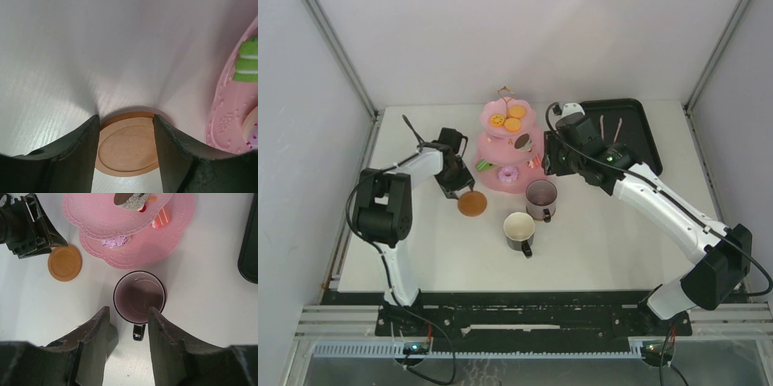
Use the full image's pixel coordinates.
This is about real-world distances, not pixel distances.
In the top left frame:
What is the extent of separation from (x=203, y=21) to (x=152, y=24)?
0.114 feet

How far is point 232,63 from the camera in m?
0.12

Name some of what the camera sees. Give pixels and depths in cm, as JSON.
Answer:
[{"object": "coaster", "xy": [128, 146], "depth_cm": 17.0}]

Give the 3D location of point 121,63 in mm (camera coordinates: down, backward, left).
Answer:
(-24, -124, 6)

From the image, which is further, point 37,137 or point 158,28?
point 37,137

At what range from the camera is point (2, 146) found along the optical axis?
15.2 centimetres

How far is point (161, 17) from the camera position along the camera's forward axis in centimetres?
11.1

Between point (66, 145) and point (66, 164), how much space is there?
0.054 feet

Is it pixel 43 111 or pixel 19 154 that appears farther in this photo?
pixel 19 154

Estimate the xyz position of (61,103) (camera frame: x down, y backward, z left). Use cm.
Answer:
(0.6, -13.6, 5.3)

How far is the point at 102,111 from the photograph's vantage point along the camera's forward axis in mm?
146

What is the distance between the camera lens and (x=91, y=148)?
108 millimetres

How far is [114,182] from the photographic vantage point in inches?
8.31

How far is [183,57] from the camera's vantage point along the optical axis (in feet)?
0.42

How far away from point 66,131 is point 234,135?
169mm

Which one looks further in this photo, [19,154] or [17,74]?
[19,154]

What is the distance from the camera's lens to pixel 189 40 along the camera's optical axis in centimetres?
12.2

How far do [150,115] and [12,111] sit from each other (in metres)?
0.11
